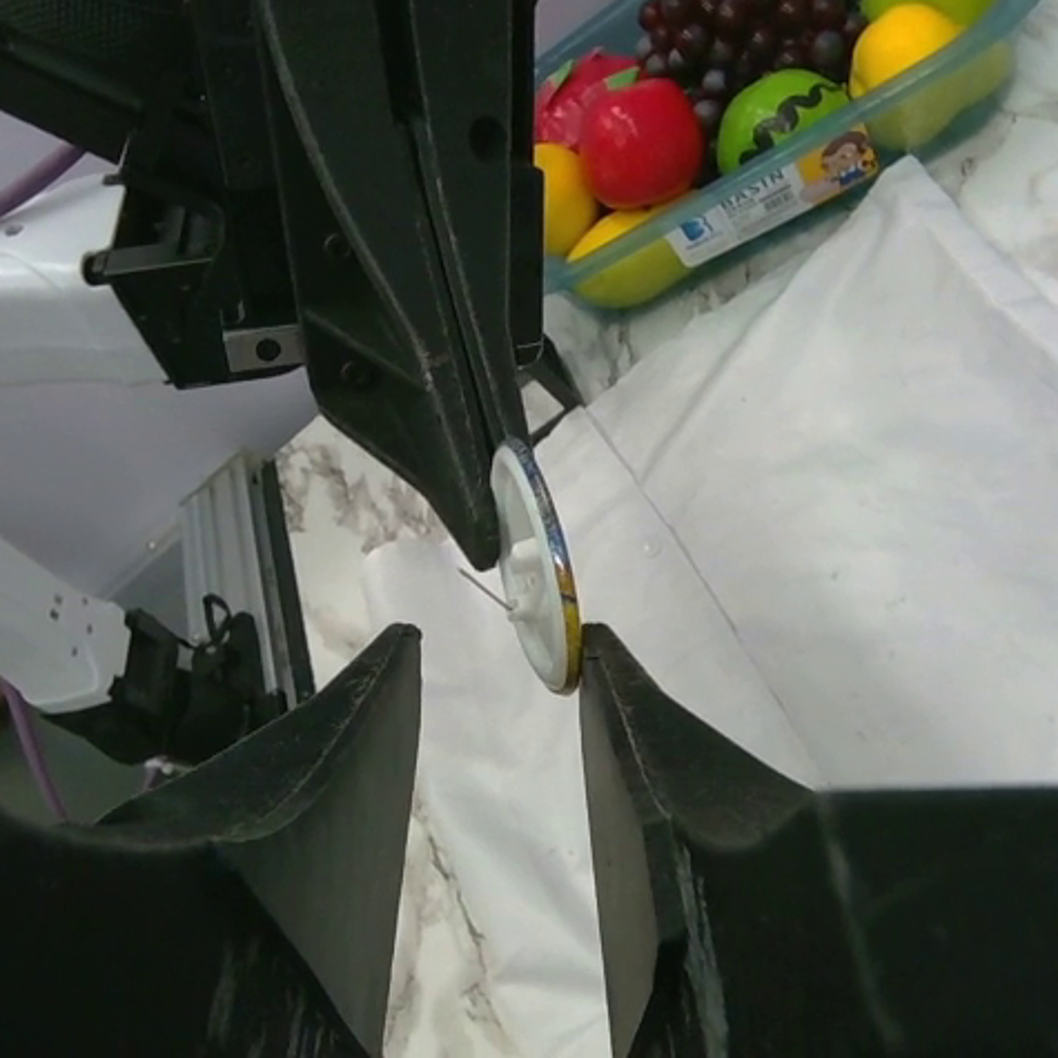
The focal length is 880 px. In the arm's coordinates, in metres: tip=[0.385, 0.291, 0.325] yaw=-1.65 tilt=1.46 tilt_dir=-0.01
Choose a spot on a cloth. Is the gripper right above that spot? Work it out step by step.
Cloth: at (887, 524)
Going straight down, the gripper lands at: (510, 651)
Error right in the image ≈ 0.030 m
Error up in the image ≈ 0.173 m
Image right, in the arm's axes = (cos(yaw), sin(yaw)) = (cos(-1.65), sin(-1.65)) = (-0.079, -0.997)
Image up, in the arm's axes = (-sin(yaw), cos(yaw)) = (0.997, -0.079)
Move = error right × image right + error up × image up = 0.030 × (-0.079, -0.997) + 0.173 × (0.997, -0.079) = (0.170, -0.044) m
Target = tip + move = (0.385, 0.291) + (0.170, -0.044) = (0.555, 0.247) m
Length of the move = √(0.170² + (-0.044)²) = 0.176 m
Lined up (within 0.02 m)? 0.176 ≥ 0.02, so no
